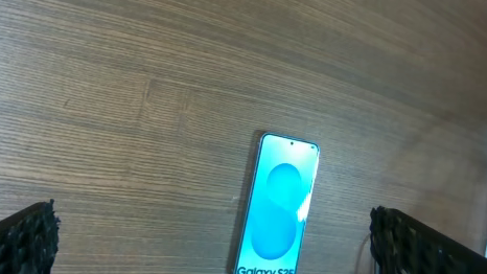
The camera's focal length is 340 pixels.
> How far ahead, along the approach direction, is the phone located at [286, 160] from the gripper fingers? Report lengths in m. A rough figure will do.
0.21m
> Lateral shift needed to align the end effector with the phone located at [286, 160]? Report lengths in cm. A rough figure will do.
Right: 7cm
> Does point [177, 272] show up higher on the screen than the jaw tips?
No
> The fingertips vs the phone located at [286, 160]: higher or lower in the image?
Lower
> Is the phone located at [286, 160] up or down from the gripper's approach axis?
Down
